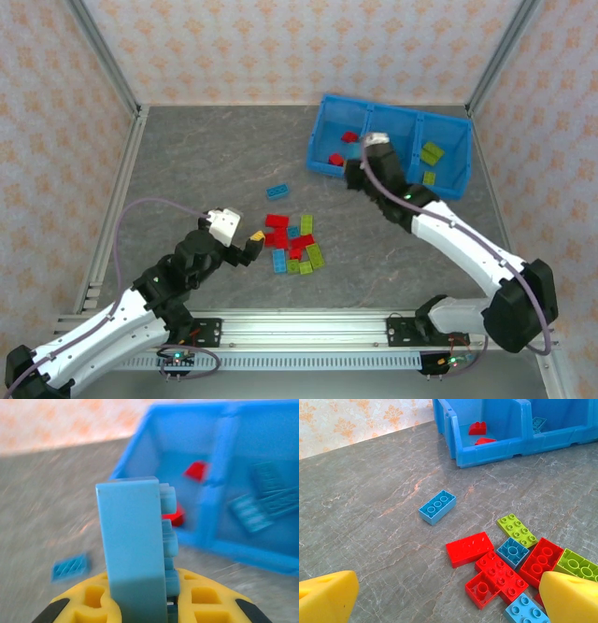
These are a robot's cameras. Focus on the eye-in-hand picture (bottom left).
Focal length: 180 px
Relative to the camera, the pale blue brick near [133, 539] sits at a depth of 5.9 centimeters.
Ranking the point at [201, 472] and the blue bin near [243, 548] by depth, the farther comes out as the point at [201, 472].
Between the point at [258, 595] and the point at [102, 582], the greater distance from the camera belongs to the point at [258, 595].
